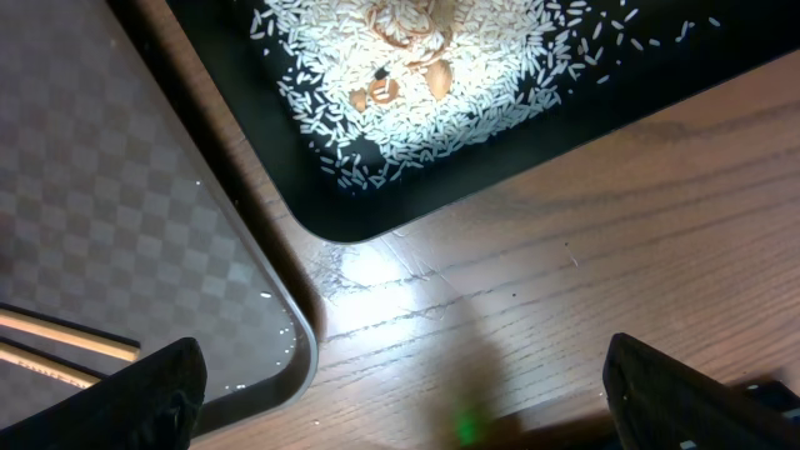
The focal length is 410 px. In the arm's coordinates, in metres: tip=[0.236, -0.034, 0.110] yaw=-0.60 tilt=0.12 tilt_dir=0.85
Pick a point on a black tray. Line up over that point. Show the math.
Black tray: at (665, 74)
Where the gripper would land: (394, 217)
Gap right in the picture ≈ 0.120 m
Gap up in the picture ≈ 0.070 m
Picture right, in the arm's axes = (cos(yaw), sin(yaw)) = (cos(-0.60), sin(-0.60)) = (0.825, -0.565)
Picture up, in the arm's axes = (-sin(yaw), cos(yaw)) = (0.565, 0.825)
Move = gap right × picture right + gap up × picture up = 0.120 × (0.825, -0.565) + 0.070 × (0.565, 0.825) = (0.139, -0.010) m
Target = tip + move = (0.236, -0.034) + (0.139, -0.010) = (0.375, -0.044) m
Distance to move = √(0.139² + (-0.010)²) = 0.139 m
Lined up to begin with (within 0.02 m)? 0.139 ≥ 0.02, so no
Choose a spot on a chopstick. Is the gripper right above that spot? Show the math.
Chopstick: at (120, 349)
Where the gripper would land: (394, 217)
Gap right in the picture ≈ -0.162 m
Gap up in the picture ≈ -0.082 m
Picture right, in the arm's axes = (cos(yaw), sin(yaw)) = (cos(-0.60), sin(-0.60)) = (0.825, -0.565)
Picture up, in the arm's axes = (-sin(yaw), cos(yaw)) = (0.565, 0.825)
Move = gap right × picture right + gap up × picture up = -0.162 × (0.825, -0.565) + (-0.082) × (0.565, 0.825) = (-0.180, 0.024) m
Target = tip + move = (0.236, -0.034) + (-0.180, 0.024) = (0.056, -0.010) m
Distance to move = √((-0.180)² + 0.024²) = 0.182 m
Lined up (within 0.02 m)? 0.182 ≥ 0.02, so no
